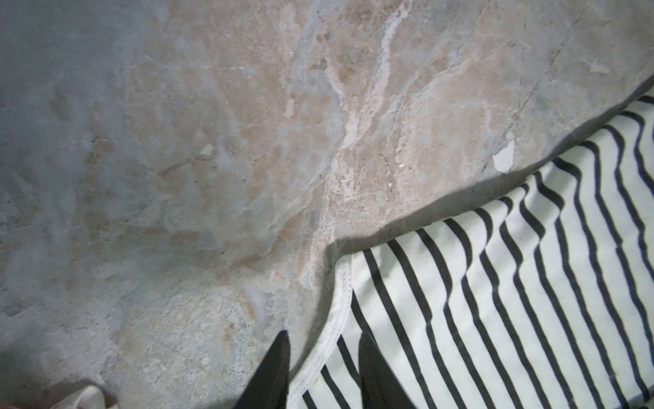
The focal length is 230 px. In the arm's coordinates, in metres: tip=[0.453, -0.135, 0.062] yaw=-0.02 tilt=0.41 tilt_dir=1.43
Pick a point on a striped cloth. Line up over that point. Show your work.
Striped cloth: pixel (502, 304)
Spot straight below the gripper: (316, 288)
Error right in the picture ≈ 0.131 m
Error up in the picture ≈ -0.016 m
Picture right, in the arm's axes = (cos(yaw), sin(yaw)) = (cos(-0.02), sin(-0.02)) = (1.000, -0.020)
Picture up, in the arm's axes = (-sin(yaw), cos(yaw)) = (0.020, 1.000)
Move = error right × picture right + error up × picture up = 0.131 × (1.000, -0.020) + (-0.016) × (0.020, 1.000) = (0.131, -0.019) m
Goal = tip + move = (0.453, -0.135) + (0.131, -0.019) = (0.584, -0.154) m
Length of the move = √(0.131² + (-0.019)²) = 0.132 m
Already lined up (within 0.02 m)? 0.132 ≥ 0.02, so no
